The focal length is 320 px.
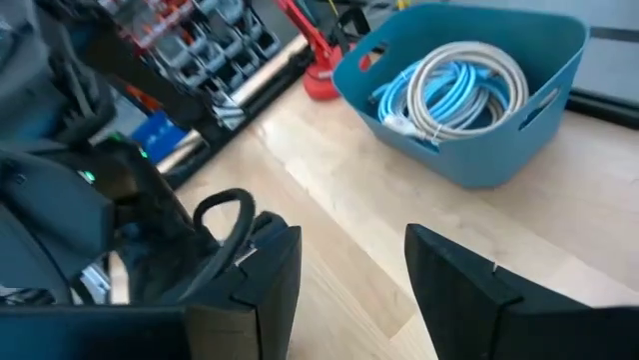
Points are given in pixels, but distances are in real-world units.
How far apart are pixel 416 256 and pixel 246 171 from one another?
58.7cm

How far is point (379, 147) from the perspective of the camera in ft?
1.68

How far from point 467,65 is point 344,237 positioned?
272mm

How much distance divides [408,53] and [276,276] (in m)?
0.52

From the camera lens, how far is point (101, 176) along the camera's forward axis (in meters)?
0.21

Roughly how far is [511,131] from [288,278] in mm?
298

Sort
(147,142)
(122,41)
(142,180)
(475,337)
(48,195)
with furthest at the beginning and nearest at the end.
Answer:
(147,142), (122,41), (142,180), (48,195), (475,337)

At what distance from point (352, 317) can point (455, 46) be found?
1.161 ft

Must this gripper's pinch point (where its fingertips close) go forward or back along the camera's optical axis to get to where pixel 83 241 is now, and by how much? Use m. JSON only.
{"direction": "forward", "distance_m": 0.066}

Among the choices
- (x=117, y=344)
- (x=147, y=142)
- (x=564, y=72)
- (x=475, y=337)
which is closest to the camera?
(x=117, y=344)

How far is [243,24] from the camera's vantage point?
2134mm

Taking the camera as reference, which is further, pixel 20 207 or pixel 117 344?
pixel 20 207

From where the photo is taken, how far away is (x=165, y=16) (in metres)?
1.97

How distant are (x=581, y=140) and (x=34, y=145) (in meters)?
0.50

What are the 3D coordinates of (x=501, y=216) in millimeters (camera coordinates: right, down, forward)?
(203, 38, 360)

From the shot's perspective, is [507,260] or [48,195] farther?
[507,260]

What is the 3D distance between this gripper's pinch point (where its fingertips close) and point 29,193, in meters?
0.17

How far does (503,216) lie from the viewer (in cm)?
36.0

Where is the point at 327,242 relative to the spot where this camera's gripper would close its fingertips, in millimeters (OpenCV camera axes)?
(-1, 66, 345)

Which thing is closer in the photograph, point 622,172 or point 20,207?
point 20,207

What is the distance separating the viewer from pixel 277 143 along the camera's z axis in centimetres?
65.4

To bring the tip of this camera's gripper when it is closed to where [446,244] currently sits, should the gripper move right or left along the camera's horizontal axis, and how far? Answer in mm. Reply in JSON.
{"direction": "right", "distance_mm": 23}

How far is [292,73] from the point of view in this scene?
75.9 cm

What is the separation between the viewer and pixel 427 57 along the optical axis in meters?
0.41

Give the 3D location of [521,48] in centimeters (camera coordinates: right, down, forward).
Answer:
(23.7, -15.8, 37.7)

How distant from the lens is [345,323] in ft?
1.23

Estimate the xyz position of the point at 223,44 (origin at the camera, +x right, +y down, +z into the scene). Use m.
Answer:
(-0.659, -0.924, 2.150)
